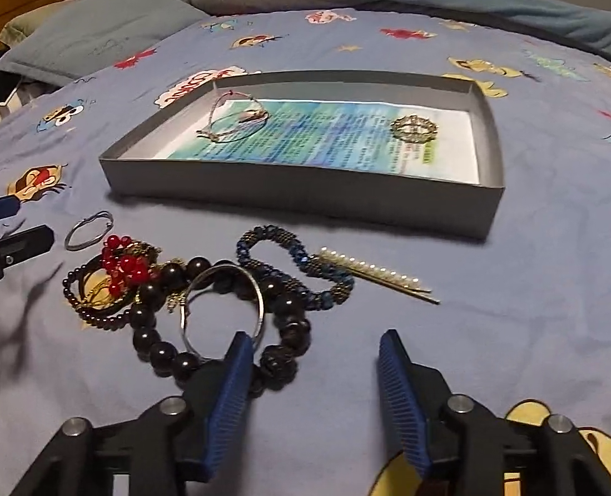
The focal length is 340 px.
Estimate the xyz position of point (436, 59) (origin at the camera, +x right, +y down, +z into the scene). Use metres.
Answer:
(0.209, -0.306, 0.463)

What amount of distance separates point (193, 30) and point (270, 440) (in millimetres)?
1054

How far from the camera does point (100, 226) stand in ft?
0.76

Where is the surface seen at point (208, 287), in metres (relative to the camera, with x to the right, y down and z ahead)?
(-0.050, 0.021, 0.173)

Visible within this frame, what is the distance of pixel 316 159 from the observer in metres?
0.25

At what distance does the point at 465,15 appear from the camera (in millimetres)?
814

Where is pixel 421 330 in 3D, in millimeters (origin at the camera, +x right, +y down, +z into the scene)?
(49, 35, 138)

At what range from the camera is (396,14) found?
84.8 centimetres

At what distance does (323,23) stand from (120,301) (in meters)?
0.86

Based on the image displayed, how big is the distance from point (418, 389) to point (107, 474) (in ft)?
0.28

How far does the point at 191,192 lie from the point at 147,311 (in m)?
0.10

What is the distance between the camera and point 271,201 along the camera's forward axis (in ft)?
0.67

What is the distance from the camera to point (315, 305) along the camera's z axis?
0.15m

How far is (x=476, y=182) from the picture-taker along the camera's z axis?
209mm

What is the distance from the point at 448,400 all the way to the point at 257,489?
0.251ft

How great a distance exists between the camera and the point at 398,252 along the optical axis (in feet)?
0.57

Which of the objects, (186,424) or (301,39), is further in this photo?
(301,39)

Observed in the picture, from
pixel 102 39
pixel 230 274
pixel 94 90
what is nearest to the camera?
pixel 230 274

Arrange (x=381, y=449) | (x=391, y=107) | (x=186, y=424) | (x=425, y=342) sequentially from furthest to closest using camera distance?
(x=391, y=107)
(x=425, y=342)
(x=381, y=449)
(x=186, y=424)

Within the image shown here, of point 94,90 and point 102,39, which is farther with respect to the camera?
point 102,39

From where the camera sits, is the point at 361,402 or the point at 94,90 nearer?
the point at 361,402

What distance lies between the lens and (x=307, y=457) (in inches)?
4.22

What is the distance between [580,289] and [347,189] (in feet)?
0.46
